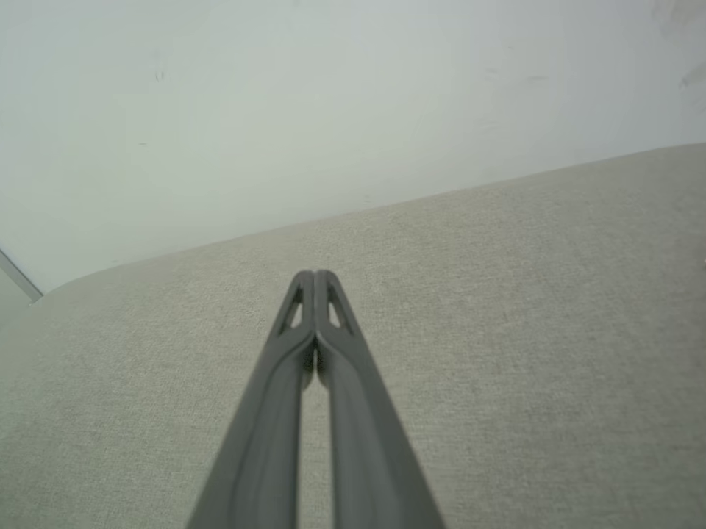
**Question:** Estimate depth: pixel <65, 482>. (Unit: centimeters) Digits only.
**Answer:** 25.2

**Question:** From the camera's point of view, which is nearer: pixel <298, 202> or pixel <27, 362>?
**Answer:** pixel <27, 362>

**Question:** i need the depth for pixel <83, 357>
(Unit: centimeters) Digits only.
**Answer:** 37.3

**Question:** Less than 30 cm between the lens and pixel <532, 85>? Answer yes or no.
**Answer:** no

